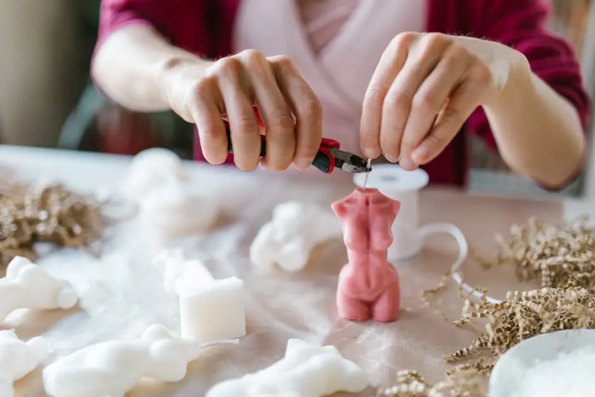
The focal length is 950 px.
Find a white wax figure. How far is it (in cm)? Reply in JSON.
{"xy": [293, 235], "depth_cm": 79.5}
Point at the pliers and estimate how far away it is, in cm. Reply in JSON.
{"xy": [323, 156], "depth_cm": 66.4}
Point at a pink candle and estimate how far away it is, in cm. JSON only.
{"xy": [368, 258], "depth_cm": 69.0}
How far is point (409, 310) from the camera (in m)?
0.715
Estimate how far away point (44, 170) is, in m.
0.993
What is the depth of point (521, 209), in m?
0.895
